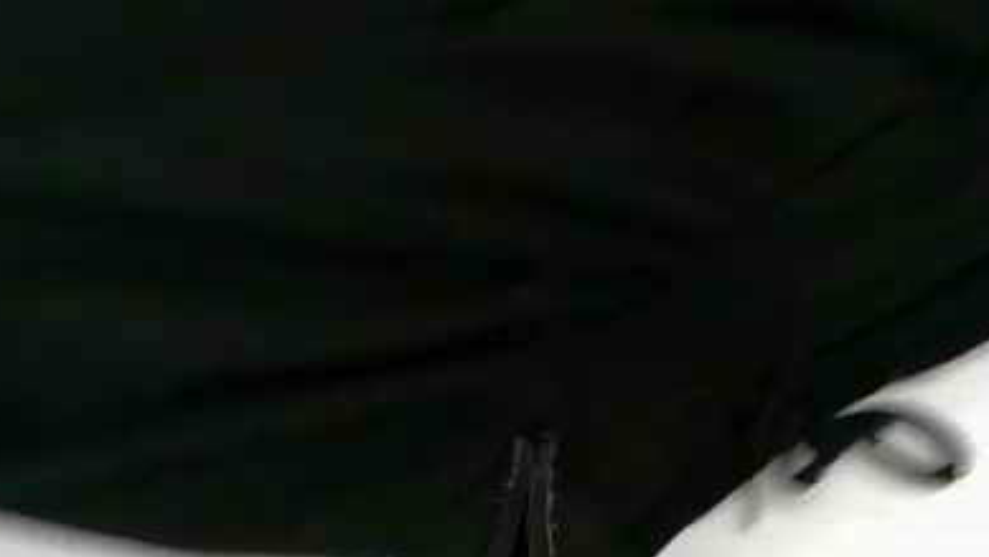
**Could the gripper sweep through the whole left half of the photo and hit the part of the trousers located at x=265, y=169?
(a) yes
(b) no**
a

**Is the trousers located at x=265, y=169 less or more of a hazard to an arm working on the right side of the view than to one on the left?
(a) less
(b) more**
a

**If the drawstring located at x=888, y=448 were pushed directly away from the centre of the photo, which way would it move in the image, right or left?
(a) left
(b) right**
b

